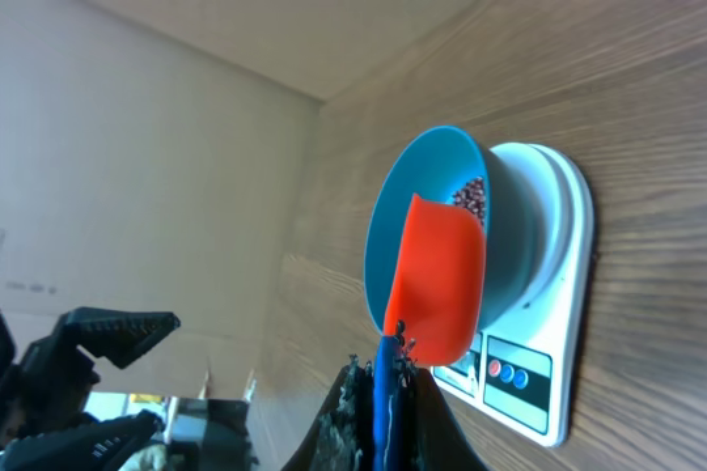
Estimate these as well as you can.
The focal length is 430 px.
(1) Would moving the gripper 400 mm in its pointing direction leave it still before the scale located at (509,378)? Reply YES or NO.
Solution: NO
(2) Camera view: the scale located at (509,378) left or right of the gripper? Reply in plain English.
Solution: Horizontally, the scale located at (509,378) is offset from the gripper to the right.
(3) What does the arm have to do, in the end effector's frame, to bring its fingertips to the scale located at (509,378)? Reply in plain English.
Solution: Using the gripper's own axes, the move from the fingertips to the scale located at (509,378) is 82 mm right, 162 mm down and 175 mm forward.
